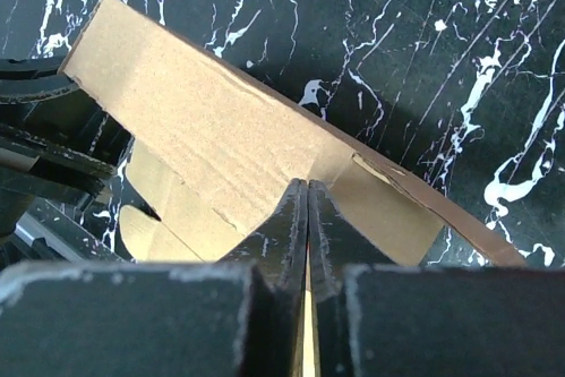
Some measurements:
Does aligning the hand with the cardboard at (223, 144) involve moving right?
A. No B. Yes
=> A
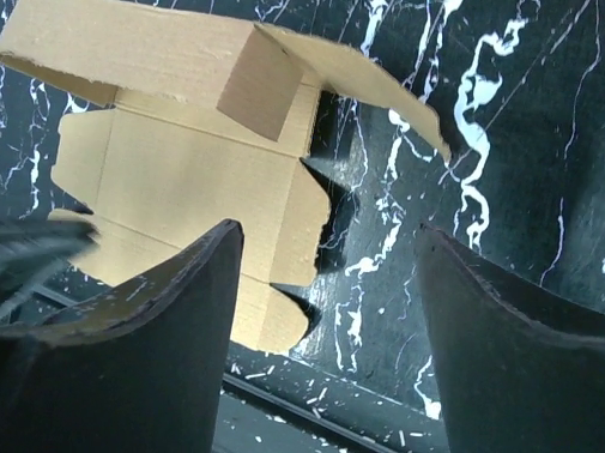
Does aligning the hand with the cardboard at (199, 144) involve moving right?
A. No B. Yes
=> A
